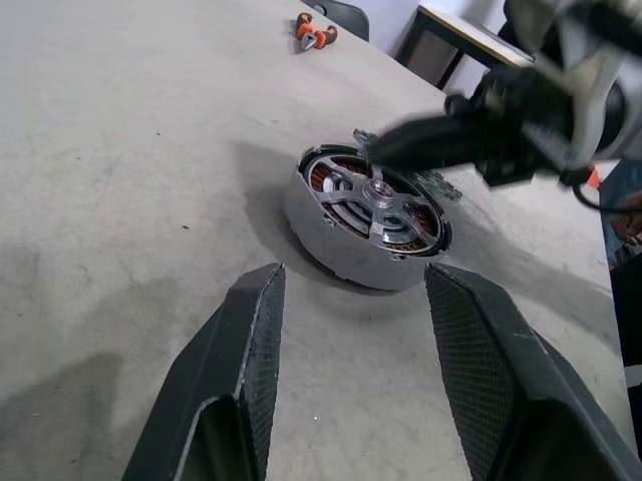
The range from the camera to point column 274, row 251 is 7.5 in.
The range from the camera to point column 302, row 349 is 6.1 in.
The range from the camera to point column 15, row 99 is 7.5 in.
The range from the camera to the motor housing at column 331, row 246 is 7.2 in.
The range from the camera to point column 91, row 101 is 8.4 in.
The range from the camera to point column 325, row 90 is 15.1 in.
